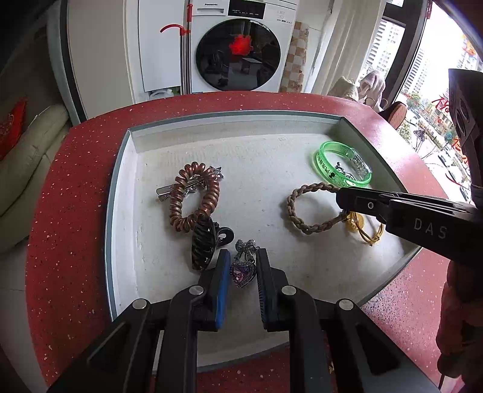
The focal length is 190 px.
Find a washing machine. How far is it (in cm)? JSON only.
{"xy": [235, 52], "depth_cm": 77.7}
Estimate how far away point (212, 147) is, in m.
0.198
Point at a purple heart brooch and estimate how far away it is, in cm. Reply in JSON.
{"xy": [242, 271], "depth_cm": 11.6}
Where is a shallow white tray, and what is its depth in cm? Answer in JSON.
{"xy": [264, 150], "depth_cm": 20.4}
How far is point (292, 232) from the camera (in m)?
0.149
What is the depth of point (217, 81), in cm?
91.0
